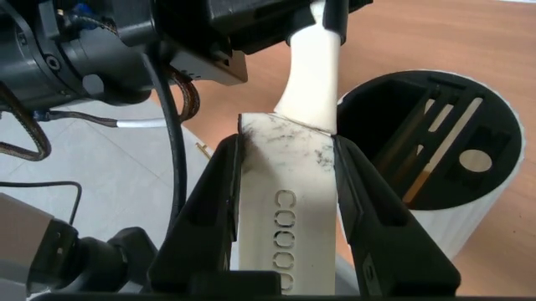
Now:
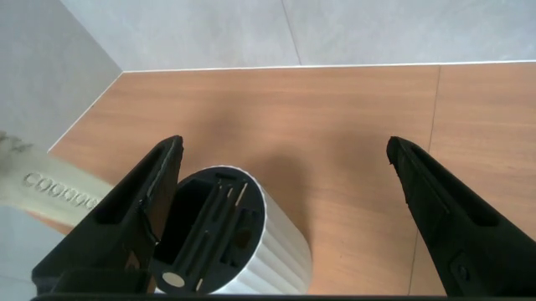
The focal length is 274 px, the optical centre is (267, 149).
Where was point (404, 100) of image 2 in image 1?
out of view
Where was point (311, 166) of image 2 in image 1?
hidden
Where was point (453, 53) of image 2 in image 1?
out of view
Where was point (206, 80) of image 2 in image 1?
out of view
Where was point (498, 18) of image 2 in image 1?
out of view
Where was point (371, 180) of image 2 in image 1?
out of view
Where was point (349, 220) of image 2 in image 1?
out of view
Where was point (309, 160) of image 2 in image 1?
hidden
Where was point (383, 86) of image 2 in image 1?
out of view
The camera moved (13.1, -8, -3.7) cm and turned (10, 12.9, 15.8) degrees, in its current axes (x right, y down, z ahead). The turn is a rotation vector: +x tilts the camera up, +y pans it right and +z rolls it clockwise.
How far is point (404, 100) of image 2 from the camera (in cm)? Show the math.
Same point in image 1: out of view, so can't triangulate
Estimated depth: about 52.0 cm
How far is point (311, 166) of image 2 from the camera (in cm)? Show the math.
Same point in image 1: hidden, so can't triangulate
Estimated depth: about 50.6 cm
